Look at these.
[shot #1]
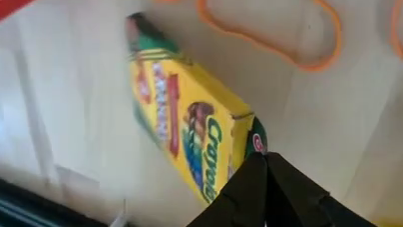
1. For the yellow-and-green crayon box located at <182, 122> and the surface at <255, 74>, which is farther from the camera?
the surface at <255, 74>
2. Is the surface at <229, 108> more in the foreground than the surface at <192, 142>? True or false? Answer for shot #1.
true
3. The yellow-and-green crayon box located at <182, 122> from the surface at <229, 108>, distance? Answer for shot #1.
~3.6 cm
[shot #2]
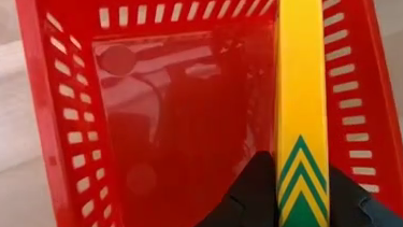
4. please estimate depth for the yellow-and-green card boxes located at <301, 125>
~7.0 cm
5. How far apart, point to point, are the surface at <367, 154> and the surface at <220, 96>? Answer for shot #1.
~9.9 cm
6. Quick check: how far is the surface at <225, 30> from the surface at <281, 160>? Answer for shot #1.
~9.0 cm
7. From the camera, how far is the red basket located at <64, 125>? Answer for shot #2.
~10.5 cm
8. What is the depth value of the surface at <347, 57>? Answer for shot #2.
~13.6 cm
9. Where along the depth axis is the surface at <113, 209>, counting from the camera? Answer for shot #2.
~14.5 cm
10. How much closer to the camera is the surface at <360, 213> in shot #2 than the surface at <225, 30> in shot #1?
10.1 cm
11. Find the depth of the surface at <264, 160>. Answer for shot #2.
~9.6 cm
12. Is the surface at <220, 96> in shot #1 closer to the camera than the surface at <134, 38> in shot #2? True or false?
true
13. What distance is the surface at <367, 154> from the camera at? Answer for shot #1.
~16.6 cm
